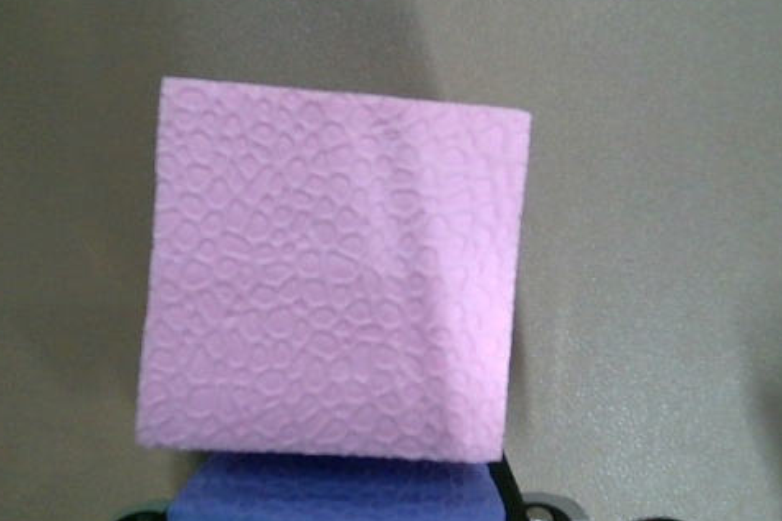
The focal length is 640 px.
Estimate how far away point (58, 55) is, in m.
0.171
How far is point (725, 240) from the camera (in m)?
0.164
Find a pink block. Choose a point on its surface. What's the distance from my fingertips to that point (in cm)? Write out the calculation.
Where the fingertips would meet: pixel (359, 459), depth ≈ 16.4 cm
Pink block: pixel (329, 311), depth ≈ 9.8 cm
Forward = object depth - fingertip depth = 9.8 - 16.4 = -6.6 cm
Right of the fingertips ≈ 0.0 cm
Down from the fingertips ≈ -4.7 cm
Total distance = √(forward² + right² + down²) = √((-6.6)² + 0.0² + (-4.7)²) = 8.1 cm
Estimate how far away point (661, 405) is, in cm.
16.6
